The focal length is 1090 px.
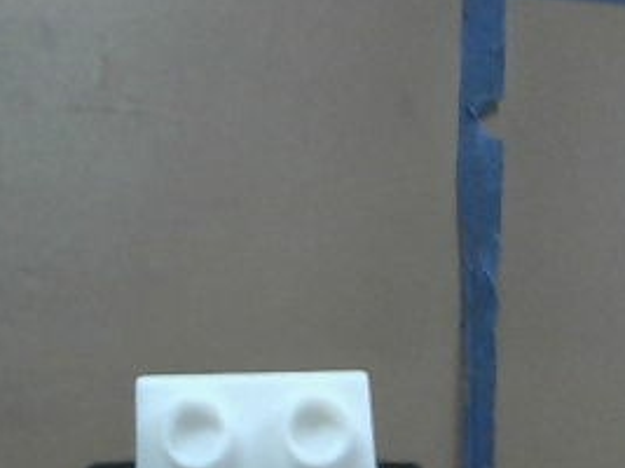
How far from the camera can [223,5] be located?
0.251 m

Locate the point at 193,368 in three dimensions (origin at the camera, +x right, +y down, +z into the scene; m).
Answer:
(-0.025, 0.028, 0.227)

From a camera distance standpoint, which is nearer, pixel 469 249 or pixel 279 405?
pixel 279 405

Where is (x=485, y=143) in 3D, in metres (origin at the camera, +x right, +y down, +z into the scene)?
(0.038, -0.020, 0.247)

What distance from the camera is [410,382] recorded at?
230 mm

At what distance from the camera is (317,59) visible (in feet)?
0.817

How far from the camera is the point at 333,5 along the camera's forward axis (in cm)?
25.3

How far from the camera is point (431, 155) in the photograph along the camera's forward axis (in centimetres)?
24.5

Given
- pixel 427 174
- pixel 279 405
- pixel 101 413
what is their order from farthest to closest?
pixel 427 174 > pixel 101 413 > pixel 279 405

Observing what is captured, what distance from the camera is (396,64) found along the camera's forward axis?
25.0 cm

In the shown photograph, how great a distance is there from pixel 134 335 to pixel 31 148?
0.048 meters

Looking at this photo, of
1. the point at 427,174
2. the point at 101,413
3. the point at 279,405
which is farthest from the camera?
the point at 427,174

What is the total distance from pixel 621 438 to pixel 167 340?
0.305ft

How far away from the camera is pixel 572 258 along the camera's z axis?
241mm

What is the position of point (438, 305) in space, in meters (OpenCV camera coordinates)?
(0.026, 0.015, 0.235)

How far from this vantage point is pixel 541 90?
25.1 cm

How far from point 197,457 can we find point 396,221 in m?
0.102

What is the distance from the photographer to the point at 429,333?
23.3 cm

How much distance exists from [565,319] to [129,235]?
0.093m

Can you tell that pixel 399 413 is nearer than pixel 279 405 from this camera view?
No

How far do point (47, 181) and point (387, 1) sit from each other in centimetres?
8.9

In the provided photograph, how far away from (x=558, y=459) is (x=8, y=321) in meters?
0.115

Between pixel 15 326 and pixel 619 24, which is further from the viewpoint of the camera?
pixel 619 24
